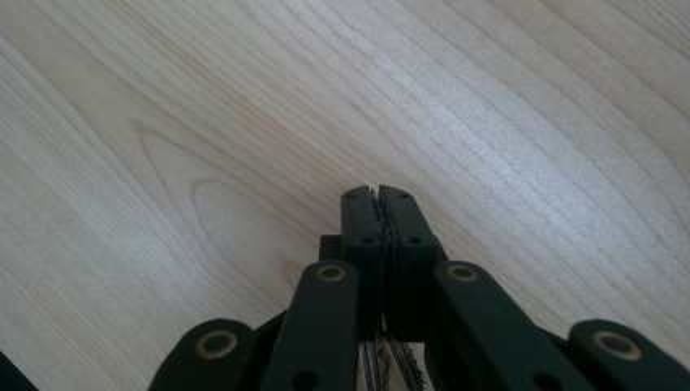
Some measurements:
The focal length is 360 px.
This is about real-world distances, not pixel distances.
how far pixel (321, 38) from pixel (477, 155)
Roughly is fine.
65 mm

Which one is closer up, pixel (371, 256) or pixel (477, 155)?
pixel (371, 256)

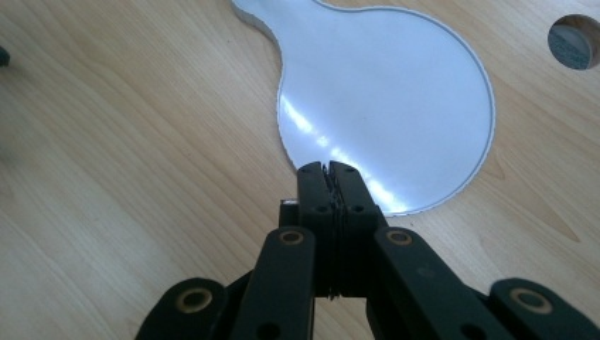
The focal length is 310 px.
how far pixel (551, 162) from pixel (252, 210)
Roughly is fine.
241 mm

